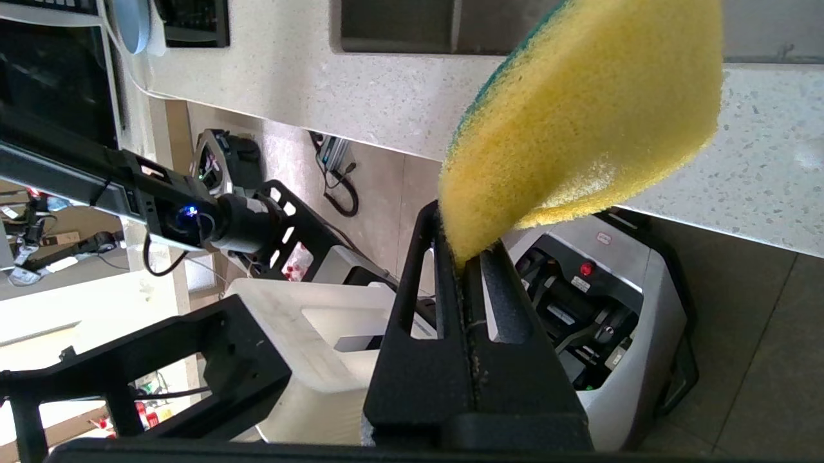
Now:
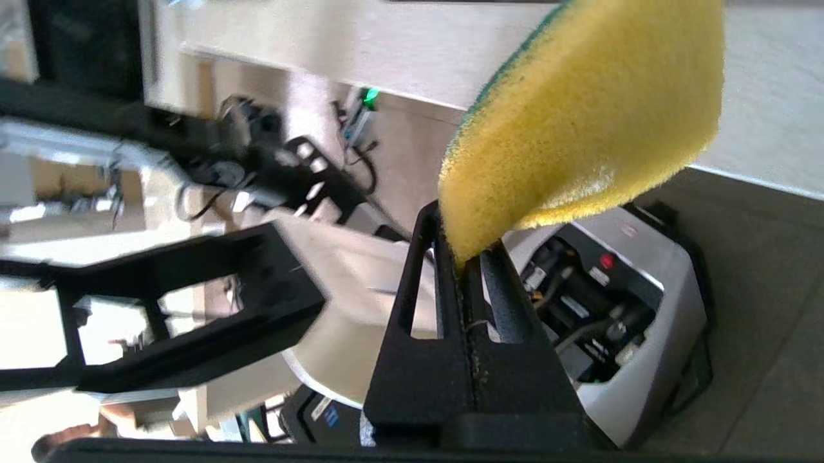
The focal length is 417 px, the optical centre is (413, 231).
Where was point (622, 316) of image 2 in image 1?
[607, 320]
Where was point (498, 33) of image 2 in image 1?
[445, 84]
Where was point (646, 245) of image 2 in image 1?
[622, 251]
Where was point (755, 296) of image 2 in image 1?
[732, 288]
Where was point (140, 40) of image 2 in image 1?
[107, 88]
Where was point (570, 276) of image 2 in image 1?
[552, 285]
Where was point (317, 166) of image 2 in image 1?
[287, 210]
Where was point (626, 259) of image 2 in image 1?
[605, 266]
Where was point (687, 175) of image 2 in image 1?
hidden
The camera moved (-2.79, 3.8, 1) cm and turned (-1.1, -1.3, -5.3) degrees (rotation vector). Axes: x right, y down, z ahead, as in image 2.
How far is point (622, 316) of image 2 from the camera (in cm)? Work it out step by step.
Match in image 1: (607, 320)
Lens distortion: small
Corrected for the turn = (607, 320) rotated by (1.1, 1.3, 5.3) degrees = (609, 331)
Parallax in y = 331 - 316 = 15 px
Pixels from centre = 331 - 231 = 100 px
Depth = (focal length × move down - pixels from centre × move ahead) / parallax = (417 × 3.8 - 100 × 1) / 15 = (1584.6 - 100) / 15 = 1484.6 / 15 = 99.0 cm
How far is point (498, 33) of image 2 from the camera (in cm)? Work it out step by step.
Match in image 1: (445, 84)
Lens distortion: small
Corrected for the turn = (445, 84) rotated by (1.1, 1.3, 5.3) degrees = (469, 79)
Parallax in y = 79 - 33 = 46 px
Pixels from centre = 79 - 231 = -152 px
Depth = (focal length × move down - pixels from centre × move ahead) / parallax = (417 × 3.8 - (-152) × 1) / 46 = (1584.6 - (-152)) / 46 = 1736.6 / 46 = 37.8 cm
